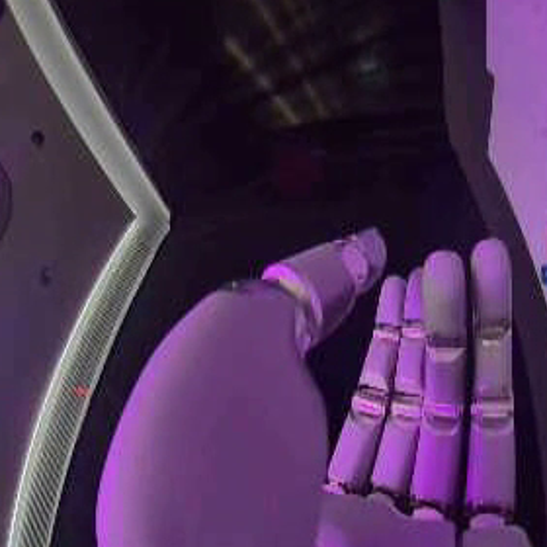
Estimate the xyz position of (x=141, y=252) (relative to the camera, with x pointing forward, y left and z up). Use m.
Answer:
(1.600, 0.840, 0.128)

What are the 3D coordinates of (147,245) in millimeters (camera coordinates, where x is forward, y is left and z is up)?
(1637, 816, 168)

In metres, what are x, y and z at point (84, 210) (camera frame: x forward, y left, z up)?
(1.407, 1.146, 0.351)

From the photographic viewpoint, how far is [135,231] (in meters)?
1.613

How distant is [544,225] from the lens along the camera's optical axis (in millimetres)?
178

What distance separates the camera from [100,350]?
4.371 ft

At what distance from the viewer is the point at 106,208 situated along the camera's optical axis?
1.508 meters

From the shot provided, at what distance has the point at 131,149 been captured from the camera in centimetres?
167.2

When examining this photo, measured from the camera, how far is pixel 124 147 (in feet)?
5.338

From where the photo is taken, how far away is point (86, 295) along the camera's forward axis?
4.453 feet

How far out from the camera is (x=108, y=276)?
1438 mm

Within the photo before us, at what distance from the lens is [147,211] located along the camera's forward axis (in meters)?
1.685
